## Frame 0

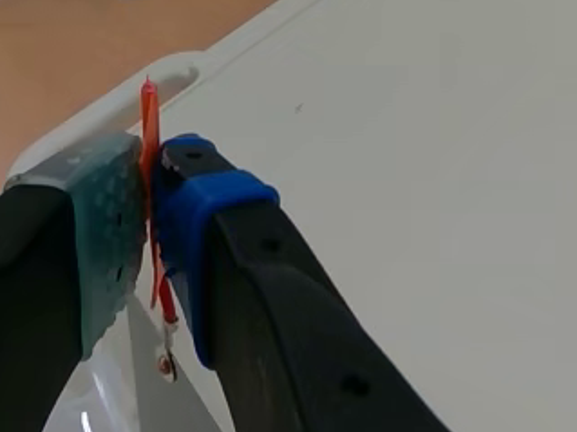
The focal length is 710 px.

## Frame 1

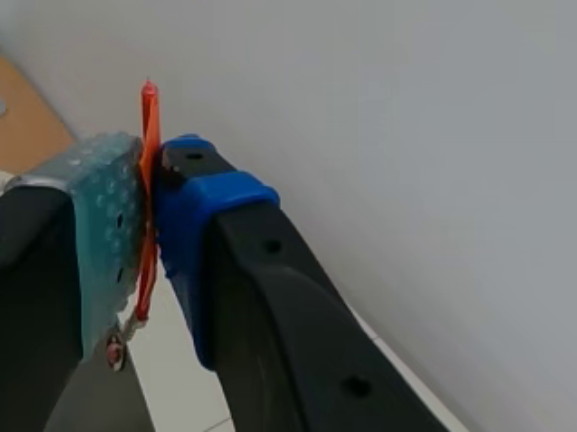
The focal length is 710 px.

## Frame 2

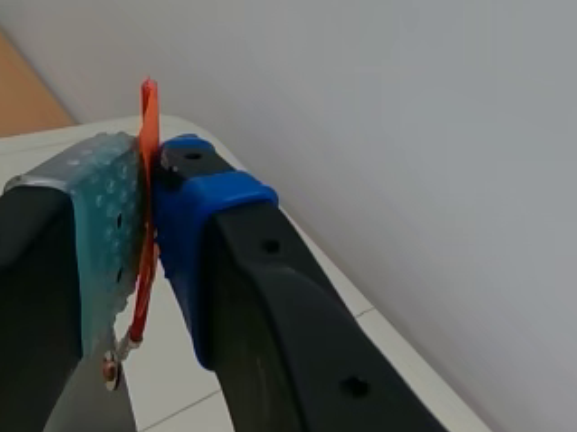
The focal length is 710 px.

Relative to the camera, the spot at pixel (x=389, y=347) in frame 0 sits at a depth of 30 centimeters.
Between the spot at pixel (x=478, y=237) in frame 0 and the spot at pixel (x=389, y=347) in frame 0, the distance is 7 centimeters.
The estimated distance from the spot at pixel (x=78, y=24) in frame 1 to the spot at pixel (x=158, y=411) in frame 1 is 64 centimeters.
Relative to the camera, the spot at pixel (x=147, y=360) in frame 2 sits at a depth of 49 centimeters.
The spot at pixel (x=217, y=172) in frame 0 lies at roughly 11 centimeters from the camera.
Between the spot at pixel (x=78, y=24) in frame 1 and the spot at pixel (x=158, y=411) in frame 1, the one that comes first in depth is the spot at pixel (x=158, y=411) in frame 1.
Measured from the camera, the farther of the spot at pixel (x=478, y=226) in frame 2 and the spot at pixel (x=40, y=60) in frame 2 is the spot at pixel (x=40, y=60) in frame 2.
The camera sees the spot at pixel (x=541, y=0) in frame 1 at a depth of 56 centimeters.
